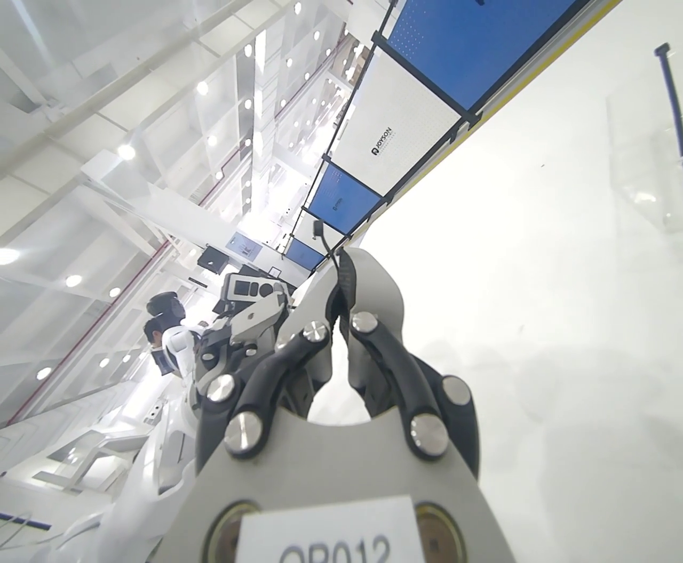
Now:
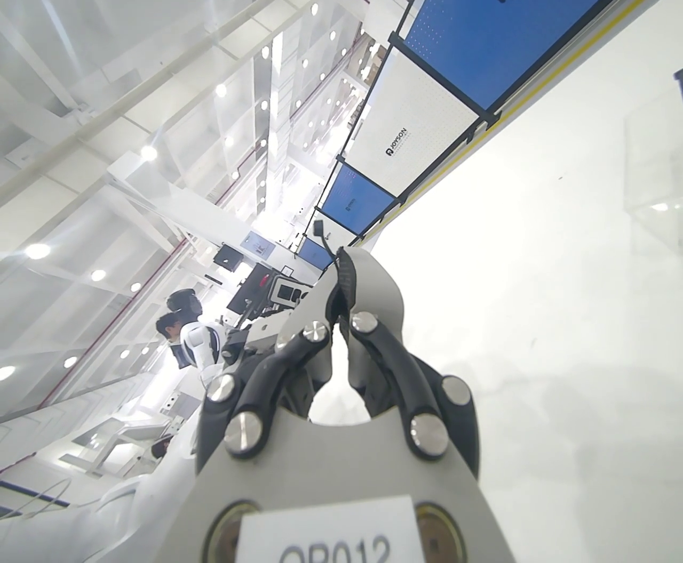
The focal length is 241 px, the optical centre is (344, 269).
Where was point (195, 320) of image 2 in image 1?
[178, 324]
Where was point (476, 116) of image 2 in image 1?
[458, 116]
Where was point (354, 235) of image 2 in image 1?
[342, 235]
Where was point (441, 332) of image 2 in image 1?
[428, 325]
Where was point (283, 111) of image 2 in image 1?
[267, 110]
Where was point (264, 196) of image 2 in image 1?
[250, 197]
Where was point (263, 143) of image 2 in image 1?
[248, 142]
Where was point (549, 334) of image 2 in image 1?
[536, 319]
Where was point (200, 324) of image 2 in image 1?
[183, 329]
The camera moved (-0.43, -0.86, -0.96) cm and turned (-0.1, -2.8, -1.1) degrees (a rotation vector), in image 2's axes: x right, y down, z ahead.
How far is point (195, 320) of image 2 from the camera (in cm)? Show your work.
Match in image 1: (178, 324)
Lens distortion: small
With the camera's turn undone = (178, 324) rotated by (0.1, 2.8, 1.1) degrees = (194, 319)
Parallax in x = 194 - 195 = -1 px, too small to triangulate
Estimated depth ≈ 163.6 cm
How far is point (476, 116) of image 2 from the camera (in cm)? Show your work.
Match in image 1: (458, 116)
Lens distortion: small
With the camera's turn undone = (458, 116) rotated by (0.1, 2.8, 1.1) degrees = (476, 114)
Parallax in y = 114 - 116 = -2 px, too small to triangulate
Estimated depth ≈ 213.7 cm
